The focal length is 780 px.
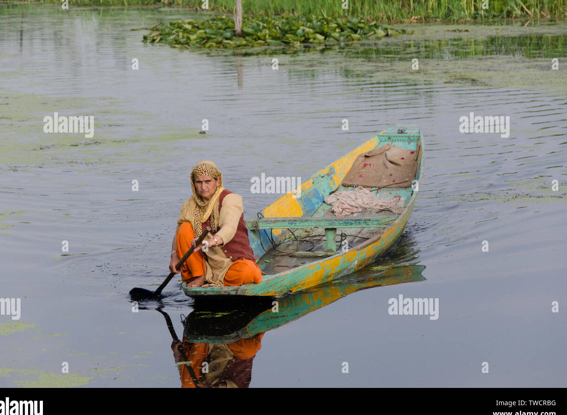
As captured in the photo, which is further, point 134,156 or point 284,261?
point 134,156

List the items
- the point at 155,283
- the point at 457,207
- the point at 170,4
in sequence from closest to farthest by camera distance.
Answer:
the point at 155,283 < the point at 457,207 < the point at 170,4

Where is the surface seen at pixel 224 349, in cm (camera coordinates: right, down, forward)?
(-42, 100, 546)

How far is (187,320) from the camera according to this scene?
5961 millimetres

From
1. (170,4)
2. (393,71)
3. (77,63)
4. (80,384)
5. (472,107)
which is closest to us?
(80,384)

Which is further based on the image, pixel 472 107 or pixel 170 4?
pixel 170 4

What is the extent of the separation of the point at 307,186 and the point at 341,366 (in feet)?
11.8

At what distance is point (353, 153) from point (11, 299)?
15.3ft

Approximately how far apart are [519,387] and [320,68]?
536 inches

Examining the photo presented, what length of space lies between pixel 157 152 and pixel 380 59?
883 cm

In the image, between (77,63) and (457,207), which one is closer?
(457,207)

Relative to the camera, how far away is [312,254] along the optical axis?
7073 millimetres

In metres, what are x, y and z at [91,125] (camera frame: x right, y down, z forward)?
(-3.17, -1.36, 12.80)

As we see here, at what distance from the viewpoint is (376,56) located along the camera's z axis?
62.0ft

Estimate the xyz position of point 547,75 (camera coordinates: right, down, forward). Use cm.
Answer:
(526, -262, 1554)

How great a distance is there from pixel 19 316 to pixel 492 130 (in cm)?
807

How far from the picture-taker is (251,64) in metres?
19.0

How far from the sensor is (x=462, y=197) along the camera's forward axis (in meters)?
8.99

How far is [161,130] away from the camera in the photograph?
1239 centimetres

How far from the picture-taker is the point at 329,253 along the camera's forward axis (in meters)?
6.98

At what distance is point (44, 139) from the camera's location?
38.8 ft

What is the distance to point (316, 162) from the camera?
34.2 feet

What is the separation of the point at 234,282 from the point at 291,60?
13918 mm
